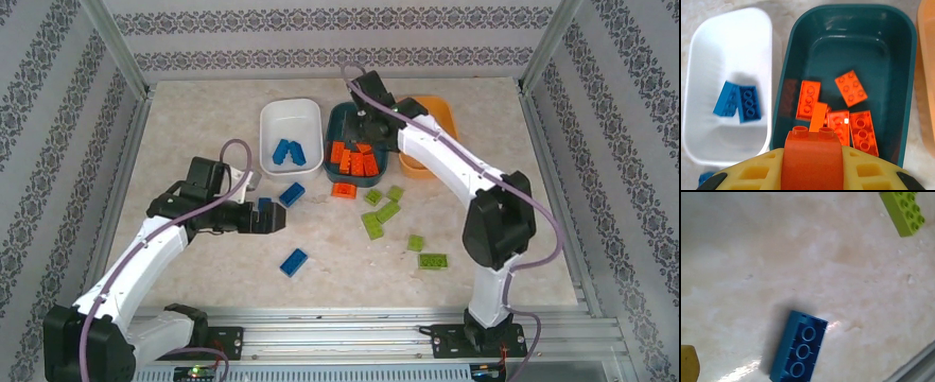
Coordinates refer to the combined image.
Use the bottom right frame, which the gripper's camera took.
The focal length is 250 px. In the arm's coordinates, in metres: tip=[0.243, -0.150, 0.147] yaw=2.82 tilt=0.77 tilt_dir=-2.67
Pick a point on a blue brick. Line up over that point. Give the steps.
Blue brick: at (799, 349)
Spot straight below the gripper: (731, 319)
Offset right in the picture ≈ 0.056 m
Offset up in the picture ≈ -0.029 m
Picture right, in the arm's axes = (cos(yaw), sin(yaw)) = (cos(2.82), sin(2.82)) = (-0.949, 0.316)
Picture up, in the arm's axes = (-sin(yaw), cos(yaw)) = (-0.316, -0.949)
Move = offset right · picture right + offset up · picture up = 0.056 · (-0.949, 0.316) + (-0.029) · (-0.316, -0.949) = (-0.044, 0.045) m
New position = tip + move = (0.243, -0.150) + (-0.044, 0.045) = (0.199, -0.105) m
Length of the move = √((-0.044)² + 0.045²) = 0.063 m
Already lined up (within 0.02 m)? 0.063 ≥ 0.02, so no
